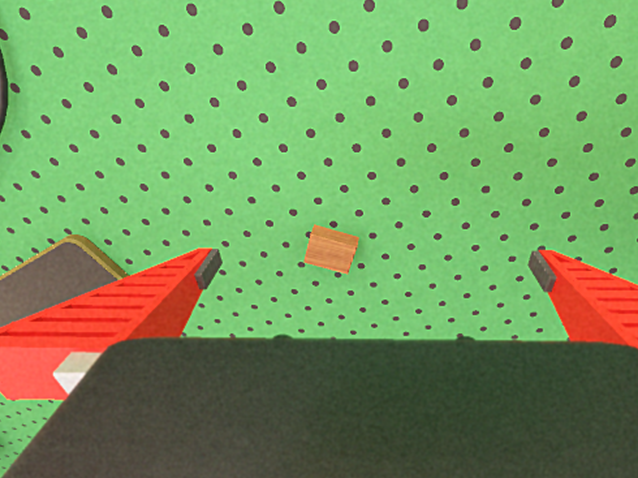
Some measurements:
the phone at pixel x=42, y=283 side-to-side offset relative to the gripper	Left: 24 centimeters.
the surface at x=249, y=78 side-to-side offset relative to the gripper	Left: 6 centimeters.
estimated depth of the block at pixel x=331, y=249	21 centimeters.
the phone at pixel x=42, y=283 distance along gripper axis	9 centimeters.
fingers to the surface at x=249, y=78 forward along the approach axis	9 centimeters.
